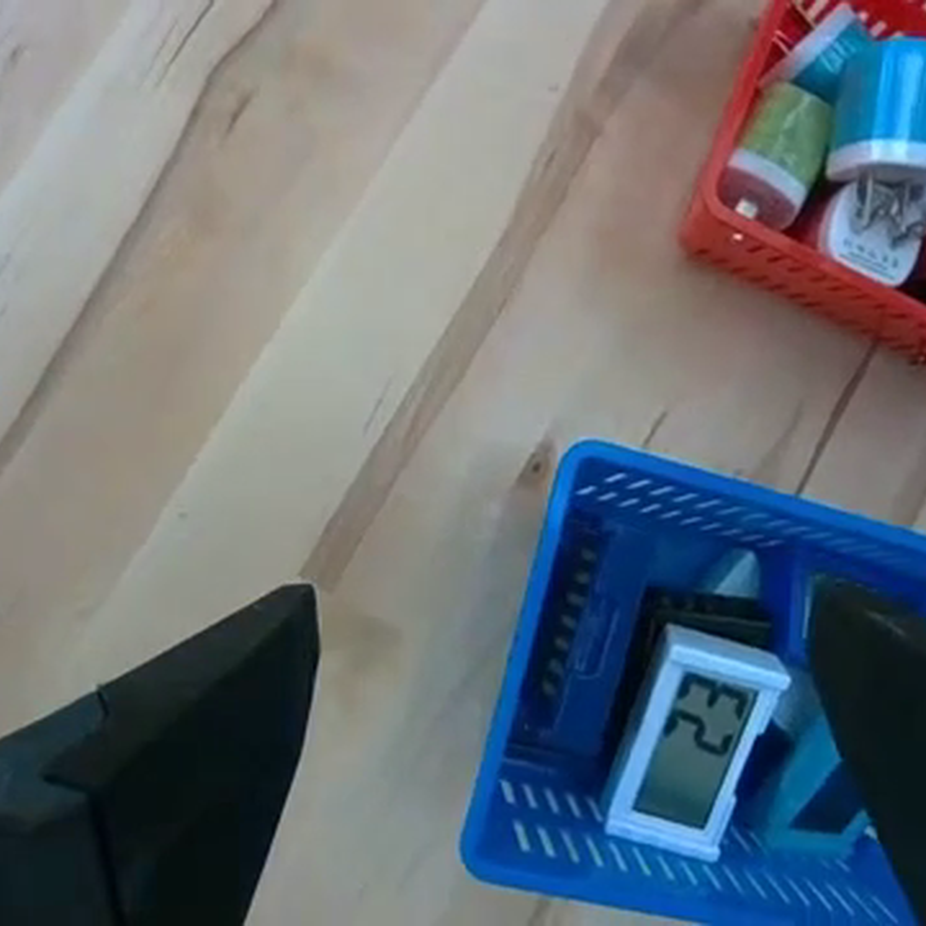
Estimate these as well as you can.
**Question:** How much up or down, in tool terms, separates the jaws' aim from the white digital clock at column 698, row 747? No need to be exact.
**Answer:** Down: 100 millimetres.

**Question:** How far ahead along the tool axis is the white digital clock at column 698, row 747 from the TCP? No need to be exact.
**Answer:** 100 millimetres.

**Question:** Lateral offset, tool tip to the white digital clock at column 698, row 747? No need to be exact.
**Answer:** Right: 48 millimetres.

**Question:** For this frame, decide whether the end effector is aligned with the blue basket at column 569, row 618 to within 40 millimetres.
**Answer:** No.

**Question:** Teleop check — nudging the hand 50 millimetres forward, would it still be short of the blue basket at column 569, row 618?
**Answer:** Yes.

